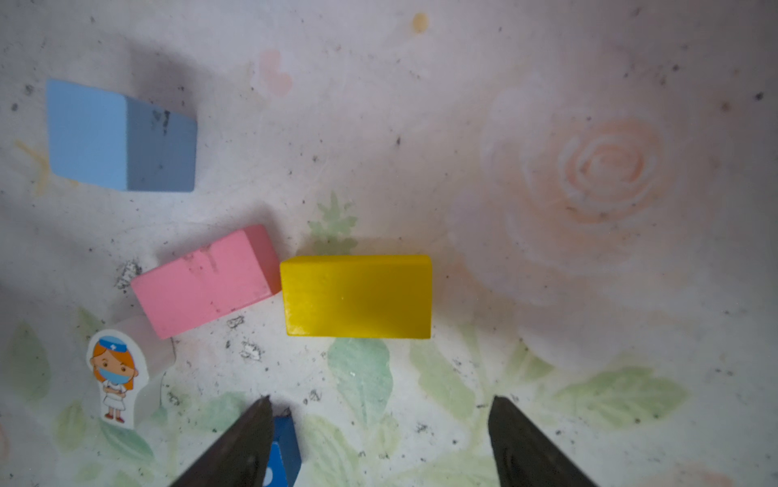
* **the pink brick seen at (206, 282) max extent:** 2.5 inches
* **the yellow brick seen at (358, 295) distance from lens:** 4.3 inches
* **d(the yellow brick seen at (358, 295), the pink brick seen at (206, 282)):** 2.6 inches
